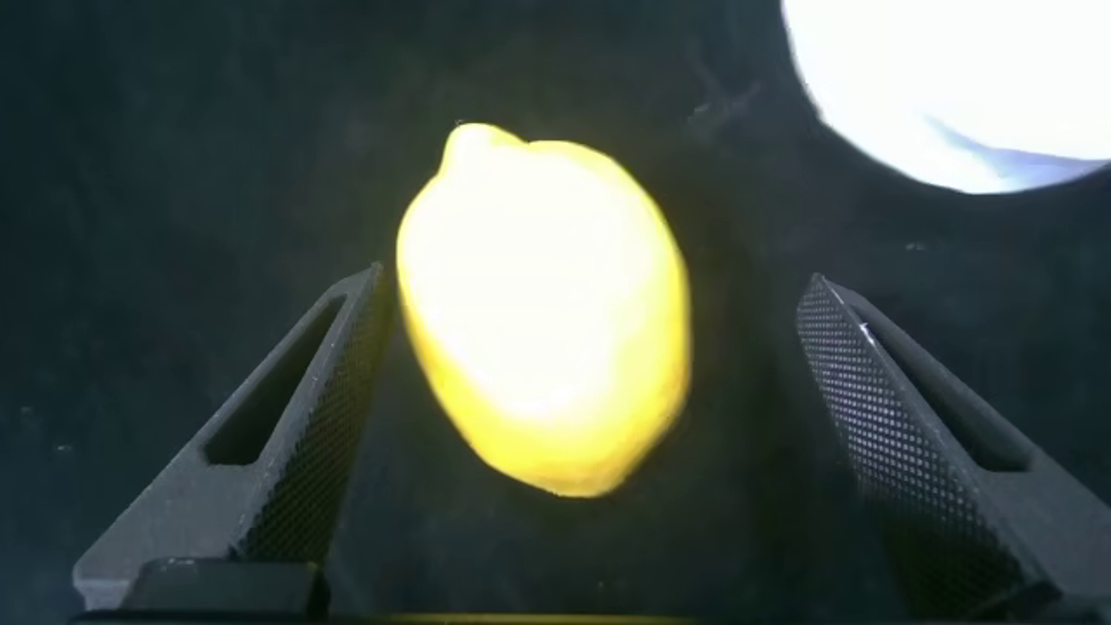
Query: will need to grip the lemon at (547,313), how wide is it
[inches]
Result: 2.2
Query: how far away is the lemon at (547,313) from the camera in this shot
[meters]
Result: 0.104
